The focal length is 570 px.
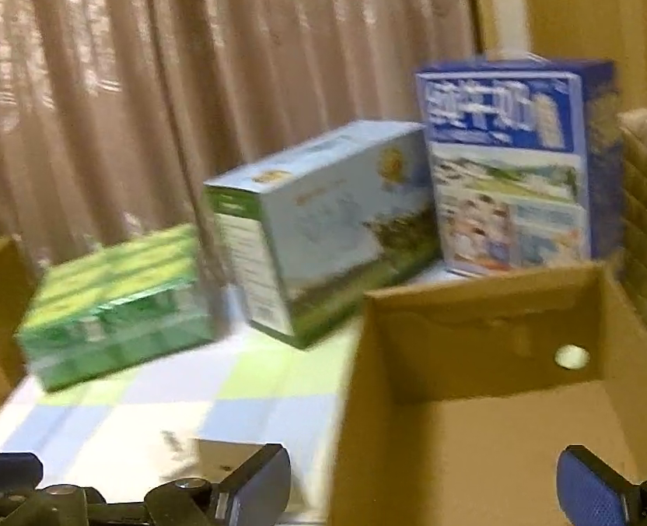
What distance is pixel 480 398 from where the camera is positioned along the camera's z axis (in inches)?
21.14

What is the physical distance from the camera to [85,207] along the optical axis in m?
1.86

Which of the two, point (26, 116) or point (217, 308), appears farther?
point (26, 116)

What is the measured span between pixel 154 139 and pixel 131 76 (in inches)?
8.41

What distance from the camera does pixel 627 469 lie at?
40.1cm

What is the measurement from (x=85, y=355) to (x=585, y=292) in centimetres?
61.5

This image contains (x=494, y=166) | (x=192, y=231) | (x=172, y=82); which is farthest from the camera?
(x=172, y=82)

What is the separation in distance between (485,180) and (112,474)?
539 mm

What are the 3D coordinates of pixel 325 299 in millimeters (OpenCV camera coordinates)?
(2, 44, 705)

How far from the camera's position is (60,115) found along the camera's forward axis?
172.9 centimetres

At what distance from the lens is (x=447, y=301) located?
19.63 inches

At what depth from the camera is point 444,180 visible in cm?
72.4

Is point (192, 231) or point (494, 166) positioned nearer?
point (494, 166)

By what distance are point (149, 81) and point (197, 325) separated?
1.15m

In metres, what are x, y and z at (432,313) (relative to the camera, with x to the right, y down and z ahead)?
(0.096, 0.045, 0.506)

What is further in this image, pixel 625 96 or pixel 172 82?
pixel 172 82

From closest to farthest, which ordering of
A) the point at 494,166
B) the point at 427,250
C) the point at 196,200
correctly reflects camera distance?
the point at 494,166 → the point at 427,250 → the point at 196,200

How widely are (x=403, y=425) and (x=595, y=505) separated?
1.468 feet

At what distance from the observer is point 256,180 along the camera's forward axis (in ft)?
2.18

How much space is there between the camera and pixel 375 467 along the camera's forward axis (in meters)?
0.43

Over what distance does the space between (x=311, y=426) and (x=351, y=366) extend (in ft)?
0.58

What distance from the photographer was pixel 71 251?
1.93 m

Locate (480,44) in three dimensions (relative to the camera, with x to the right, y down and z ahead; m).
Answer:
(0.383, -0.569, 1.391)
